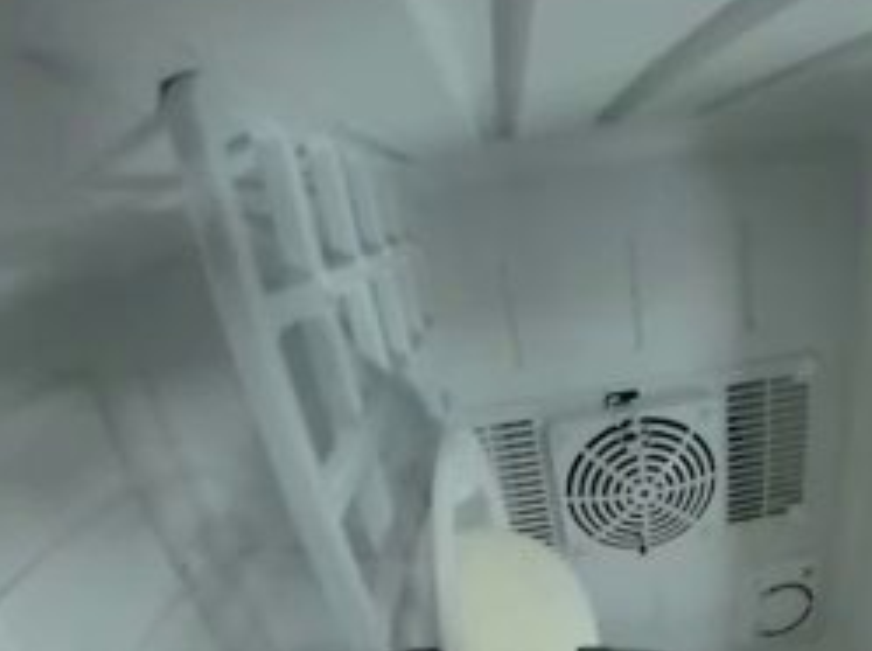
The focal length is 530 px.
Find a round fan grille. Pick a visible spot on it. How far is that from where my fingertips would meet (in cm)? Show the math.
Where the fingertips would meet: pixel (550, 635), depth ≈ 11.0 cm
Round fan grille: pixel (639, 484), depth ≈ 26.2 cm
Forward = object depth − fingertip depth = 26.2 − 11.0 = 15.2 cm
Right of the fingertips ≈ 5.5 cm
Down from the fingertips ≈ -0.6 cm
Straight-line distance = √(forward² + right² + down²) = √(15.2² + 5.5² + (-0.6)²) = 16.2 cm
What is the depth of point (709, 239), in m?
0.230
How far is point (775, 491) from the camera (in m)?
0.278
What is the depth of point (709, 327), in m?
0.245
